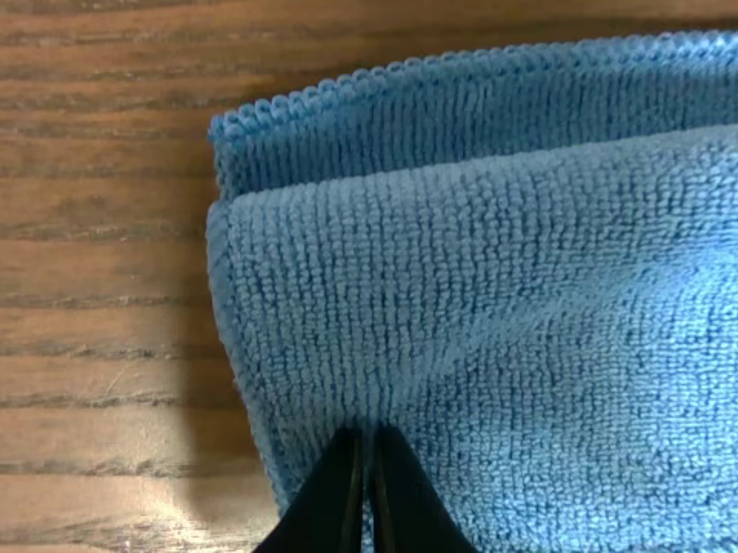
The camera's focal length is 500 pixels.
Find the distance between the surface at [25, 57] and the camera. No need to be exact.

Roughly 0.09 m.

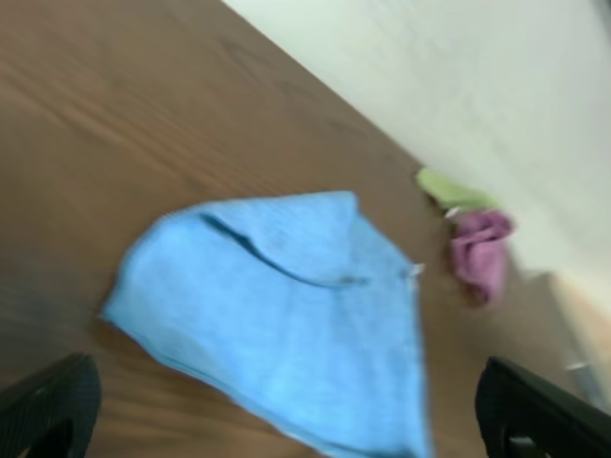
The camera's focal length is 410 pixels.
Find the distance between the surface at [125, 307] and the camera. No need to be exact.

Roughly 0.23 m.

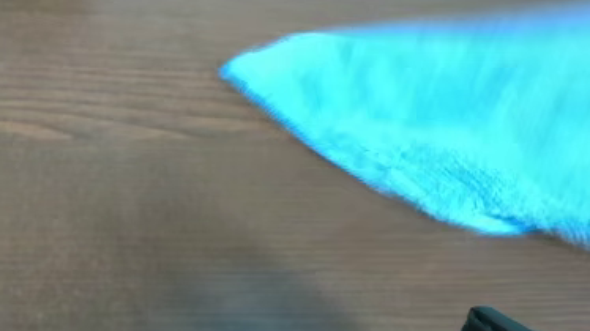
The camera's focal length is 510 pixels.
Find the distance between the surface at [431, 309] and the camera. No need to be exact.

Roughly 0.27 m.

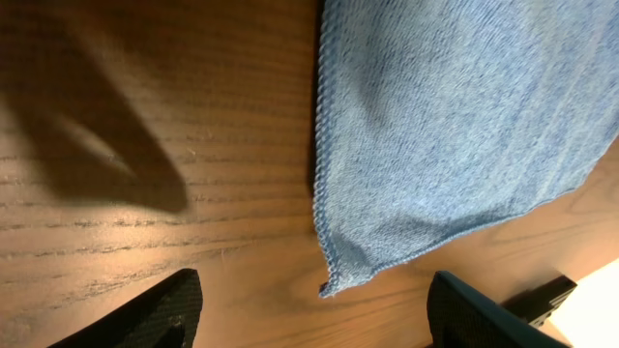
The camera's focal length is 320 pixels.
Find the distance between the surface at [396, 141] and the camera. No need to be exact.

Roughly 0.14 m.

